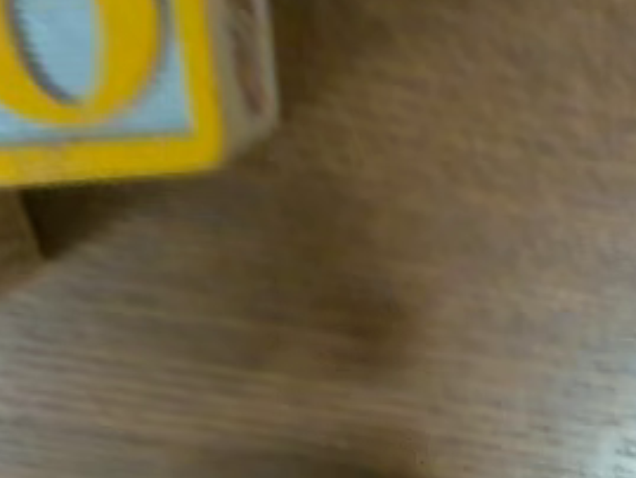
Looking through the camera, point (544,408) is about 12 cm away.
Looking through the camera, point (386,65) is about 11 cm away.
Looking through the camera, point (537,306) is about 11 cm away.
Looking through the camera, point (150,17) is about 8 cm away.
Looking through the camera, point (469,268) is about 11 cm away.
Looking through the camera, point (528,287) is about 11 cm away.
